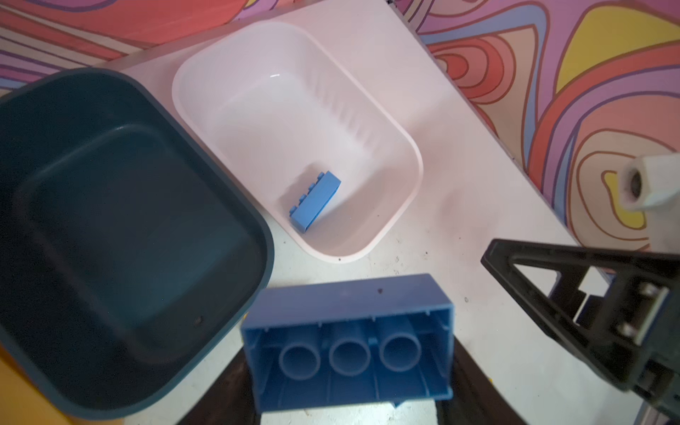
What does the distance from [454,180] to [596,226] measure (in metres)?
0.272

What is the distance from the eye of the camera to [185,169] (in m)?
0.260

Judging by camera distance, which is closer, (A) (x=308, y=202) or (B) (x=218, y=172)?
(B) (x=218, y=172)

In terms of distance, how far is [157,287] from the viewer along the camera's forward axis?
0.746 feet

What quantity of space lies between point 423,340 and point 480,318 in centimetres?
27.1

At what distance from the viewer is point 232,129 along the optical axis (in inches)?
11.15

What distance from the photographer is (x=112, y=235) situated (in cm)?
23.0

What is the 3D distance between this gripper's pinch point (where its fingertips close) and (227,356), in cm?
19.1

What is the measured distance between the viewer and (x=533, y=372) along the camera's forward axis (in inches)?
11.56

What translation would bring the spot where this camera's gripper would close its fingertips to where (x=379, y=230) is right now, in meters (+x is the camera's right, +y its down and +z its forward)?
(0.037, -0.031, 0.136)

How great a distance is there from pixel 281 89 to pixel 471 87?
1.154ft

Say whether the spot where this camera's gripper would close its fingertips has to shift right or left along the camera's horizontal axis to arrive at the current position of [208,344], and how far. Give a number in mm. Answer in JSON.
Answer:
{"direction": "left", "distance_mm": 97}

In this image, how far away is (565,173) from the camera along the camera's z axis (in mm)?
391

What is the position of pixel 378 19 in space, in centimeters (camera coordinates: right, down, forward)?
(6.0, -29.4, 39.4)

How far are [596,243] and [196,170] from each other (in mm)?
620

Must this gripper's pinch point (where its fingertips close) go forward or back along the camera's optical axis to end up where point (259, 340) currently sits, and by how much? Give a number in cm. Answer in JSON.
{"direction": "back", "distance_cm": 1.7}

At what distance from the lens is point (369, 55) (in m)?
0.369

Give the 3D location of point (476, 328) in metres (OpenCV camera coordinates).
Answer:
(0.165, 0.137, 0.292)

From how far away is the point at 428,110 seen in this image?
366mm

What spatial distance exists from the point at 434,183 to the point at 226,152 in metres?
0.270

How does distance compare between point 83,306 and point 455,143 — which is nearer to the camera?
point 83,306

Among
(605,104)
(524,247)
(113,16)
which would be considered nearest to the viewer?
(524,247)

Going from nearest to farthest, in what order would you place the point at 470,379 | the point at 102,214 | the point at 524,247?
the point at 470,379
the point at 524,247
the point at 102,214

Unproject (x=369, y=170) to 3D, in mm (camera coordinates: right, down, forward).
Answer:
(35, -46, 311)

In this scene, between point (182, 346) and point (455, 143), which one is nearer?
point (182, 346)

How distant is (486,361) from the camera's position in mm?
284

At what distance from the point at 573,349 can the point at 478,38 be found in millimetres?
439
